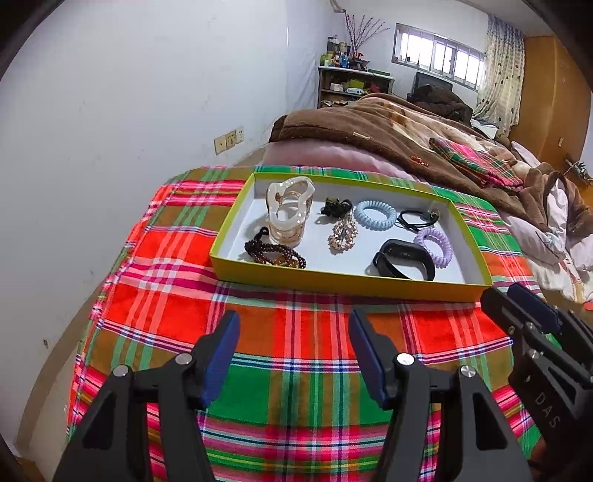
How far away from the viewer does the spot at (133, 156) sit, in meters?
0.644 m
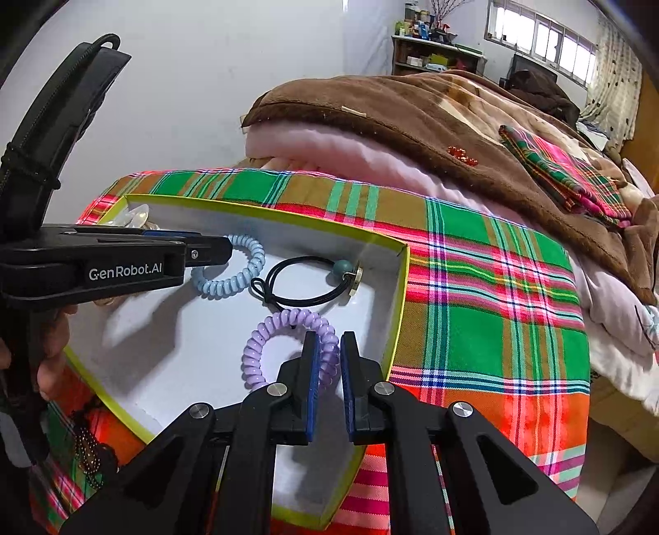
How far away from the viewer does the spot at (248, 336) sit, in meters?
0.141 m
